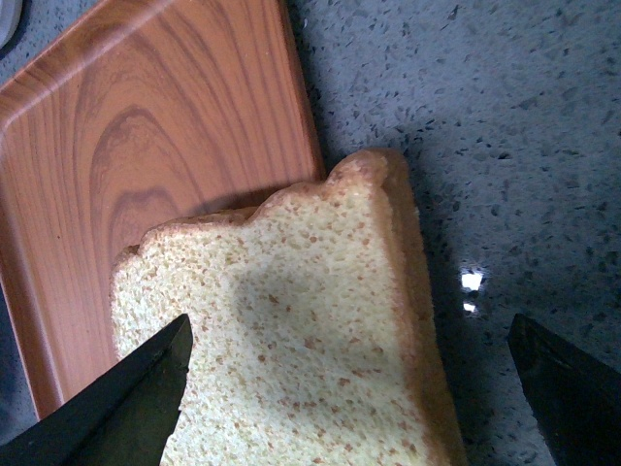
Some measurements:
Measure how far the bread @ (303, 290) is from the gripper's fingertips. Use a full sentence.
The Euclidean distance from the gripper fingertips to the bread @ (303, 290) is 1.3 cm.
